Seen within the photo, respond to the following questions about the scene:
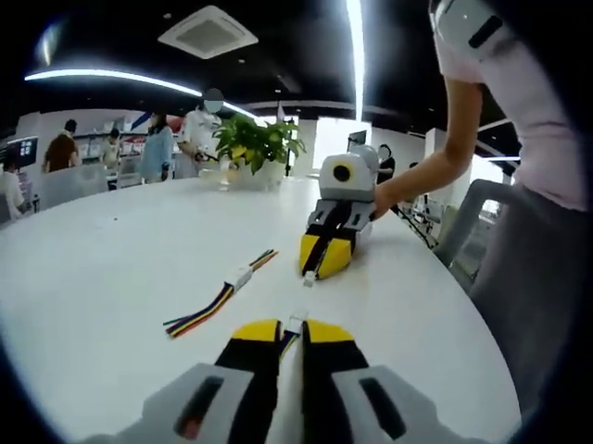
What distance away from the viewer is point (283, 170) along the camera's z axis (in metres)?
0.762

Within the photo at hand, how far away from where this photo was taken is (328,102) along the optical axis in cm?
442.1

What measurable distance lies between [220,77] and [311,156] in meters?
3.427

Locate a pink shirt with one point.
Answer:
[519,102]

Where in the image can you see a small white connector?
(295, 321)

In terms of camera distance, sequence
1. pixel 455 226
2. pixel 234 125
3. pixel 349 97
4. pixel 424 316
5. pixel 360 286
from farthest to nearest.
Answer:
pixel 349 97, pixel 234 125, pixel 455 226, pixel 360 286, pixel 424 316

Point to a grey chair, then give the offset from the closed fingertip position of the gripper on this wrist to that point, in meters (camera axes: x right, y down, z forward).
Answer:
[463, 227], offset (0.292, -0.054, 0.121)

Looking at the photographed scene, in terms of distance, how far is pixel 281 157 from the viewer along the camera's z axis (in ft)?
2.412

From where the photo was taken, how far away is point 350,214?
26.7 centimetres

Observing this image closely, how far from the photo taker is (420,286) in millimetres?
185

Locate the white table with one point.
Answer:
(102, 277)

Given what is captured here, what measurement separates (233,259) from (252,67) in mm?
4509

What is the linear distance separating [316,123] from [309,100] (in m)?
0.847

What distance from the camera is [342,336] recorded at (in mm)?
82

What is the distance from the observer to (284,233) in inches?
12.29

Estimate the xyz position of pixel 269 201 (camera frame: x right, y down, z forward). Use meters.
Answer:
(-0.080, -0.083, 0.569)

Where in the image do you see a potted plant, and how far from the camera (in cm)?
(255, 139), 66.6 cm

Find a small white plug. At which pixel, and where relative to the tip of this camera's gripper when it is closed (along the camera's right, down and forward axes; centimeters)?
(309,277), offset (1.5, -0.4, 5.8)

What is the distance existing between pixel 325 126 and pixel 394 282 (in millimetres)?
5941

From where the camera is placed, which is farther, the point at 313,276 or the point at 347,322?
the point at 313,276

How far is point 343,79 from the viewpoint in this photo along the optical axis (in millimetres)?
3136

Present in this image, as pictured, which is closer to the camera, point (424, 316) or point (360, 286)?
point (424, 316)

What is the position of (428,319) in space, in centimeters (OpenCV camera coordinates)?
(11.8, 8.0, 13.1)
